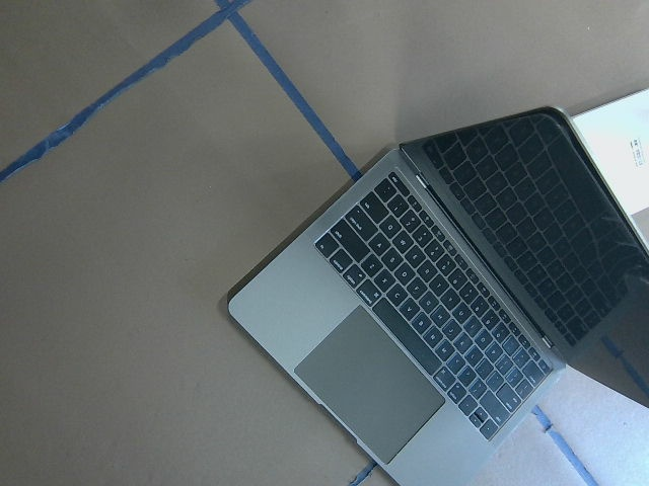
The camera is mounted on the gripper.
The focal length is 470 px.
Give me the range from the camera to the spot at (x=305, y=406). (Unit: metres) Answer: 0.431 meters
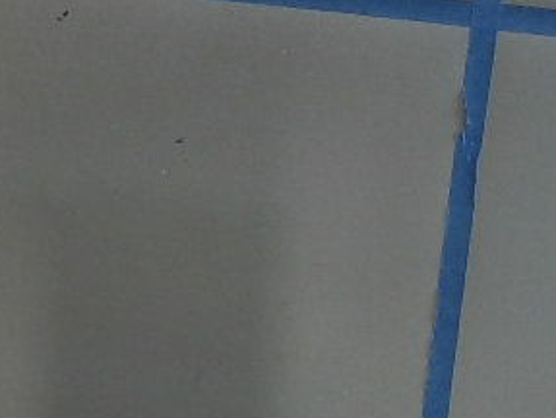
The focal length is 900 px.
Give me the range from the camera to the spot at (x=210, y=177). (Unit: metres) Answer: 0.348 meters
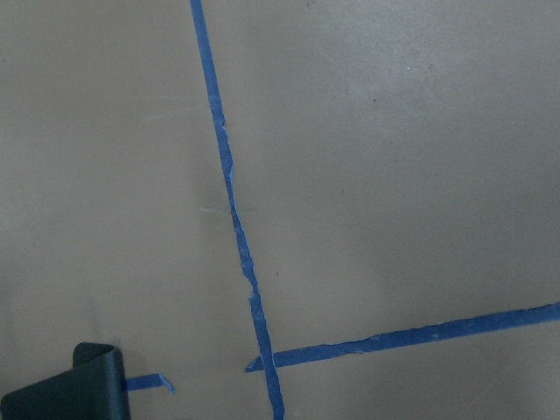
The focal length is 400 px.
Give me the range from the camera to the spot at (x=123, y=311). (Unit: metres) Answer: 0.331 meters
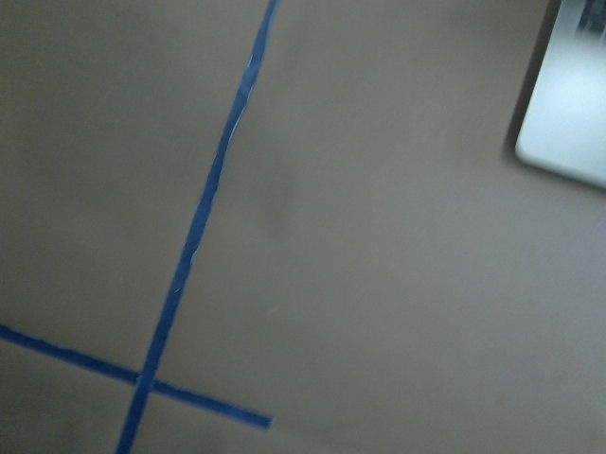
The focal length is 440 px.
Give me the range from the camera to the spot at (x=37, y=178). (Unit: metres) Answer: 0.306 meters
